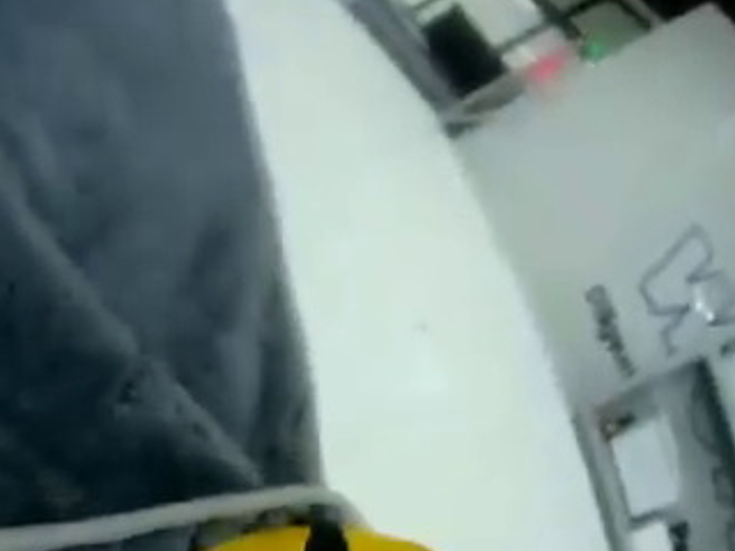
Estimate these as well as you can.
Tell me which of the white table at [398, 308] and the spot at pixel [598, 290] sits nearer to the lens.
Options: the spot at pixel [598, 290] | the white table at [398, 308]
the white table at [398, 308]
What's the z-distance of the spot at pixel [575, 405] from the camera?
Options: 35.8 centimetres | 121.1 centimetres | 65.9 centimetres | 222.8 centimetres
222.8 centimetres
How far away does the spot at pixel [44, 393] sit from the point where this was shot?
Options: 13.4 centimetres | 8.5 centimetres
8.5 centimetres
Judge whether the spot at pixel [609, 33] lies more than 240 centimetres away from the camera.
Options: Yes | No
Yes
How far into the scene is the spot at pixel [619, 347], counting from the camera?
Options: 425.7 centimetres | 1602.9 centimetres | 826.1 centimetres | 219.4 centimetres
219.4 centimetres
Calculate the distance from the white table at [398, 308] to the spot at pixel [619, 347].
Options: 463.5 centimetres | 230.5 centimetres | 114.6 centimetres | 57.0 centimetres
230.5 centimetres
